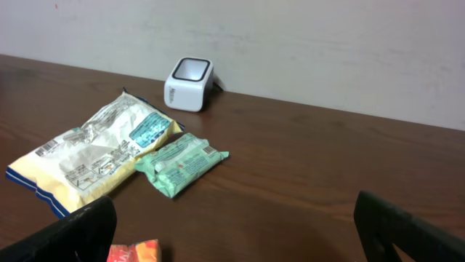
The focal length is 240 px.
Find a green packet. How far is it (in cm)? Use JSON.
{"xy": [173, 166], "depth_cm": 31.8}
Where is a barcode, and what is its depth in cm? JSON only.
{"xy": [49, 145], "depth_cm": 29.5}
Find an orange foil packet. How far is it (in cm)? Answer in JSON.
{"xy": [144, 250], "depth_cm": 21.2}
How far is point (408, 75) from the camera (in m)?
0.497
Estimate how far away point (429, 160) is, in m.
0.414
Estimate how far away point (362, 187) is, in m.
0.345
